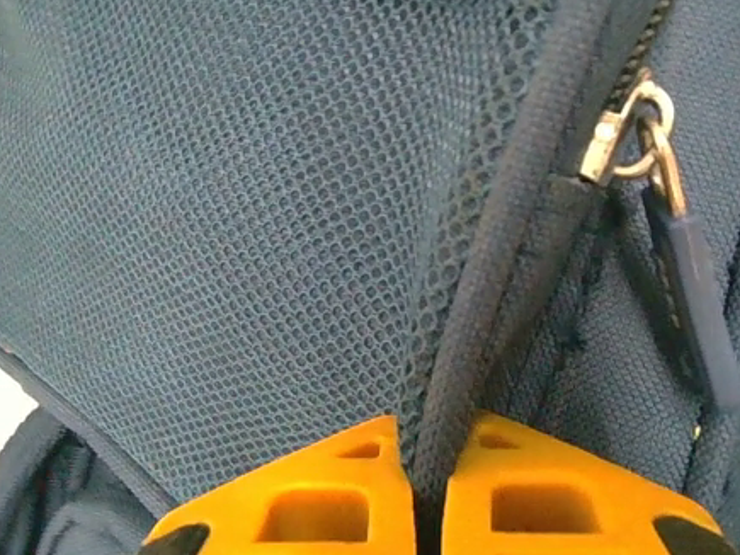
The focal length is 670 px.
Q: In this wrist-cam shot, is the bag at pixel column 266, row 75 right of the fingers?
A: no
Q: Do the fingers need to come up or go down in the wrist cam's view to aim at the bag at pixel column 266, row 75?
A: up
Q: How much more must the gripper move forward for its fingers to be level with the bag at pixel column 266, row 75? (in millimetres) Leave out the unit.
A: 32
